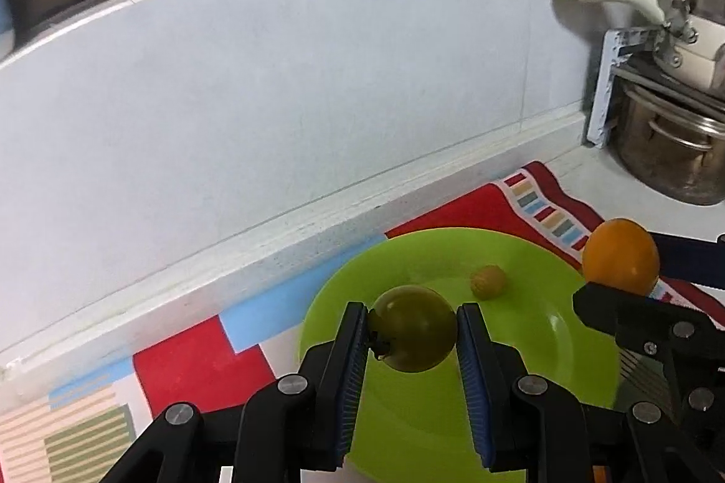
- To put the dark green fruit at <414, 322> where the small orange fruit at <621, 253> is, should it go right or left in the photo?
- right
- Is the 0.04 m finger gap too small to fit the dark green fruit at <414, 322>? Yes or no?
- no
- in the frame, does the dark green fruit at <414, 322> sit left or right of the steel pot at <673, 149>?
- left
- quick one: in the image, would the steel pot at <673, 149> go down or up to get to the lime-green round plate at <414, 446>?
- down
- In terms of the image's left and right, which way does the lime-green round plate at <414, 446> go to reach the small orange fruit at <621, 253>?
- right
- With respect to the camera, is the steel pot at <673, 149> moved farther or closer when it's brought to the dark green fruit at <414, 322>?
- closer
- Relative to where the steel pot at <673, 149> is, is the small orange fruit at <621, 253> closer to the lens or farther from it?
- closer
- With the steel pot at <673, 149> as the destination, does the lime-green round plate at <414, 446> travel closer to the camera or farther from the camera?
- farther
